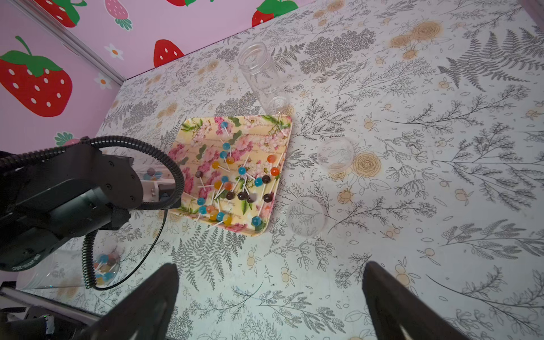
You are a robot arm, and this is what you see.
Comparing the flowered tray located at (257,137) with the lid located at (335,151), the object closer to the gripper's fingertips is the lid.
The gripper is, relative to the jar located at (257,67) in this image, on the right.
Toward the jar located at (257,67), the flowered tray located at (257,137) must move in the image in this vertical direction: up.
